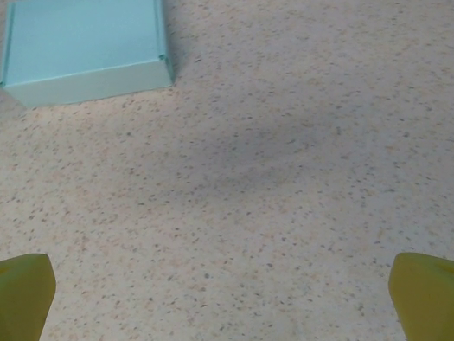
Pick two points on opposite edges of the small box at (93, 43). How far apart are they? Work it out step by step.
Real span ≈ 15.2 cm
Opposite edges: (3, 59), (166, 31)
Span in the image = sqrt((166 - 3)^2 + (59 - 31)^2) = 165 px
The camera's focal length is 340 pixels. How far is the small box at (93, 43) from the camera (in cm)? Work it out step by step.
Depth = focal length * real span / span in the image = 340 * 15.2 / 165 = 31.3 cm
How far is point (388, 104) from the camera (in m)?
0.310
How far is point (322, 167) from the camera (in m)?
0.292
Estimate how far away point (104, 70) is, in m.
0.299
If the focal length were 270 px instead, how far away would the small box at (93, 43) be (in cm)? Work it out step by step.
Depth = focal length * real span / span in the image = 270 * 15.2 / 165 = 24.9 cm
